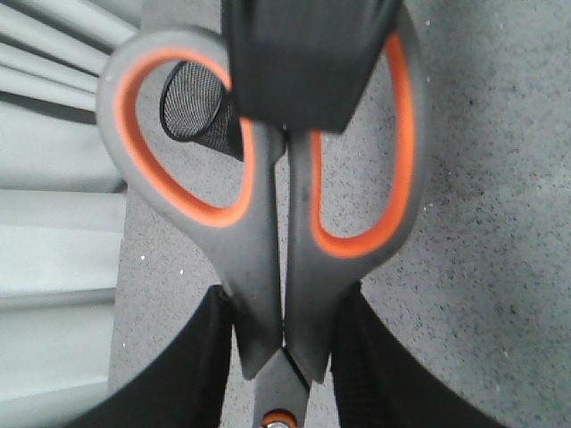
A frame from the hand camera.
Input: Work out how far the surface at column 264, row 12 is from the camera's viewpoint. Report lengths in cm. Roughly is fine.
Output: 8 centimeters
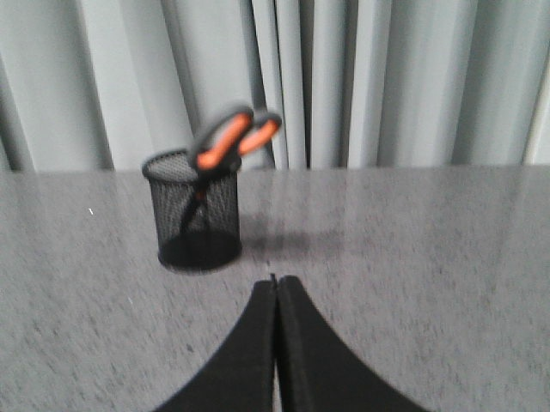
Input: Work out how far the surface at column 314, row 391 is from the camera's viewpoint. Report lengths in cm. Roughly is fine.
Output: 6 centimeters
